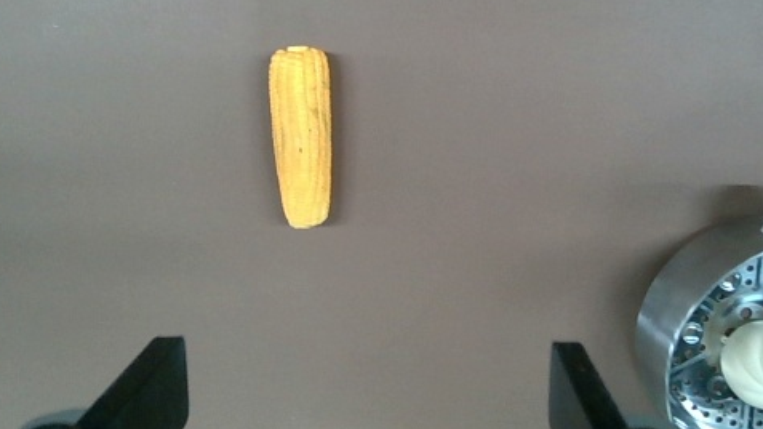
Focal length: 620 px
**So is the corn at (299, 71) left of the fingers, or right of them? Answer in a sentence.**
Compared with the jaws, the corn at (299, 71) is off to the left.

**how far ahead along the gripper direction is the corn at (299, 71)
(in m) Answer in a sentence.**
The forward distance from the fingertips along the tool axis to the corn at (299, 71) is 0.355 m.

**Tell me whether the hand should shift up or down, as the wrist camera sees it, to point at the corn at (299, 71). Answer in a sentence.**
In the gripper's camera frame, the direction toward the corn at (299, 71) is up.

